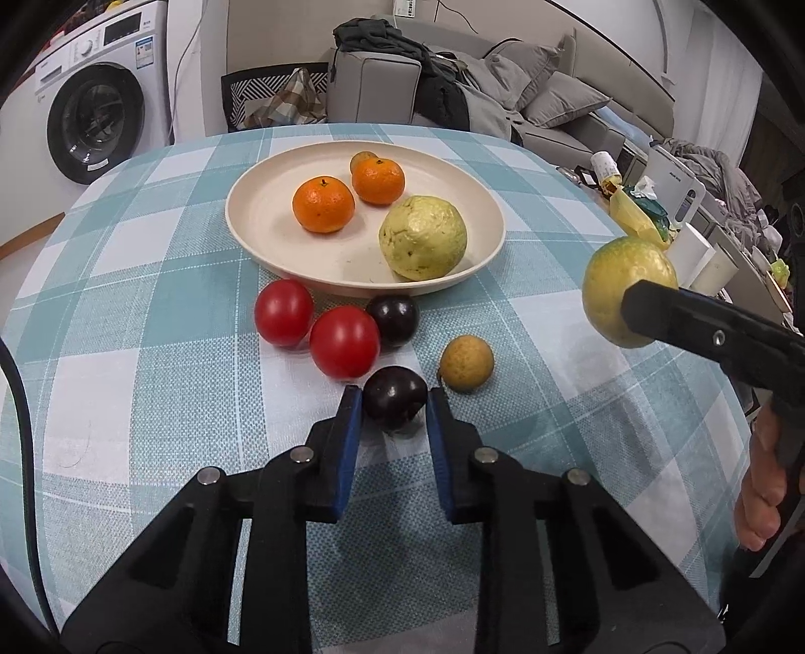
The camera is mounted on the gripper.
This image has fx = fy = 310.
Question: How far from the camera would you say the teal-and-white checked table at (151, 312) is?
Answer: I'd say 0.142 m.

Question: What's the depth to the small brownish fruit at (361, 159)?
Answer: 0.230 m or so.

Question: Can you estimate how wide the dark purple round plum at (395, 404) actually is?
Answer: 0.024 m, roughly.

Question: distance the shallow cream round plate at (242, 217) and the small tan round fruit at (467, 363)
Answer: Straight line: 0.167 m.

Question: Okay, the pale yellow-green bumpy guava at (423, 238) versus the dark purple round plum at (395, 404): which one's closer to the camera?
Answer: The dark purple round plum is closer to the camera.

